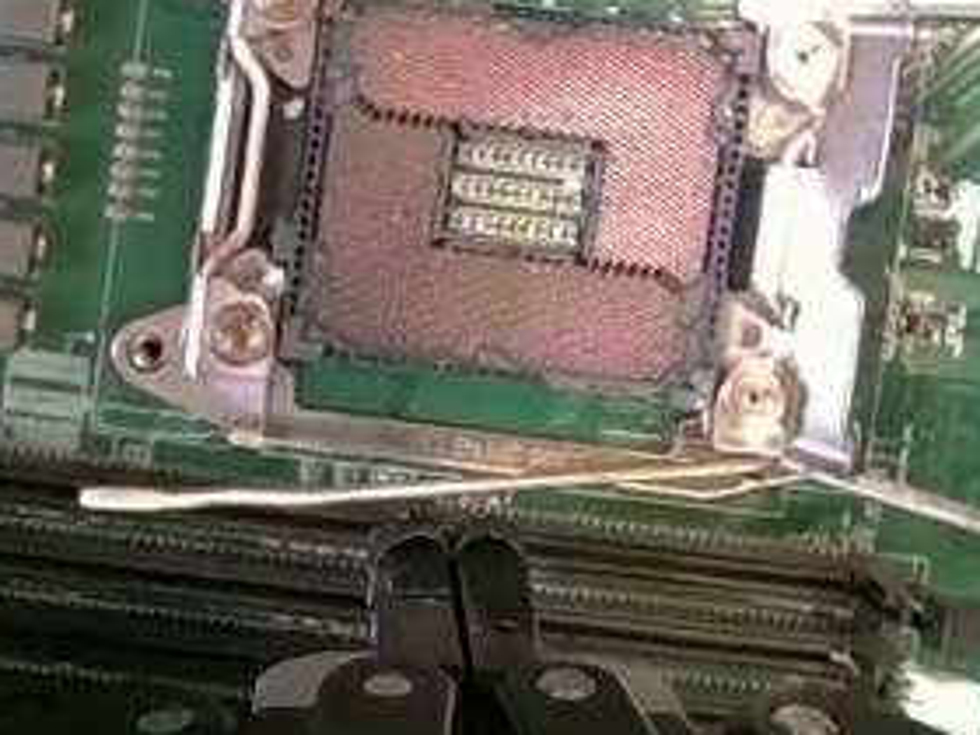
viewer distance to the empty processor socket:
189 mm
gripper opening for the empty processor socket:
57 mm
